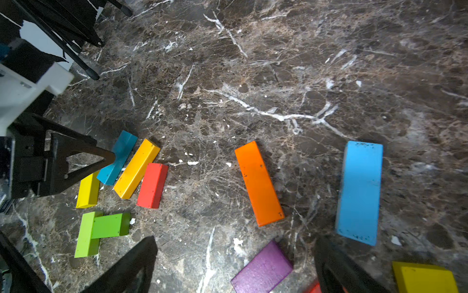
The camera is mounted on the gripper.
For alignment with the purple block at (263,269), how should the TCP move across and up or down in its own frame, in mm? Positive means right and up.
31, -80

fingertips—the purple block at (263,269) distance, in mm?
92

